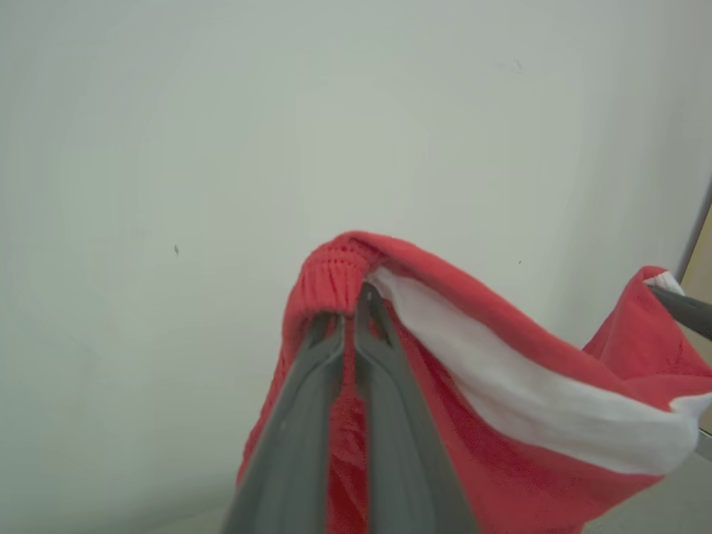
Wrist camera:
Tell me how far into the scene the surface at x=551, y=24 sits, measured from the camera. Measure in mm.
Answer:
483 mm.
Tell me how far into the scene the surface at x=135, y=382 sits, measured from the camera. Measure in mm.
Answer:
339 mm.
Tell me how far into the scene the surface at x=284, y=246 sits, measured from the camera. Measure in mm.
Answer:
377 mm.
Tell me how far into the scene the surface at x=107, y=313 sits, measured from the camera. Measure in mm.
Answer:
311 mm.
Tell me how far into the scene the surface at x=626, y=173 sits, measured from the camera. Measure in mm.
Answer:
667 mm.
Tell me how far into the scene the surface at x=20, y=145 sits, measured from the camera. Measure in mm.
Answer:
251 mm.
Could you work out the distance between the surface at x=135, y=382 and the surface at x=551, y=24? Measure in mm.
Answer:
668 mm.
